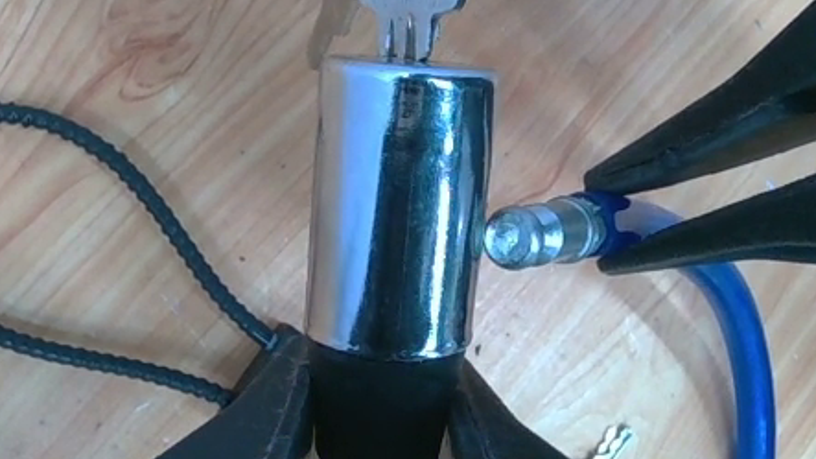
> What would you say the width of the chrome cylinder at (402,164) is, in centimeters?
Approximately 2.3 centimeters.
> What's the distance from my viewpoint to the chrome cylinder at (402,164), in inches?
The camera is 4.0 inches from the chrome cylinder at (402,164).
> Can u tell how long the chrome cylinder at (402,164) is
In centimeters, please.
close to 3.9 centimeters
